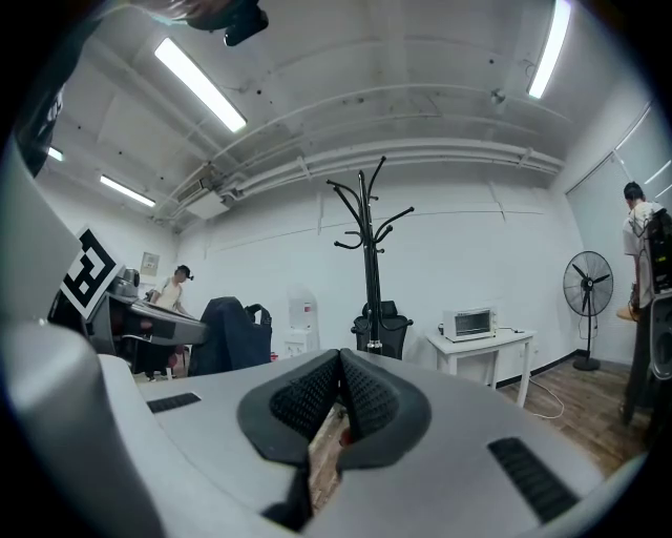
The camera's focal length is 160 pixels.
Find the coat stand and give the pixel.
(369,262)
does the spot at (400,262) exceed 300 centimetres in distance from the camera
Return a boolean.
False
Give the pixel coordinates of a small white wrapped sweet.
No small white wrapped sweet visible.
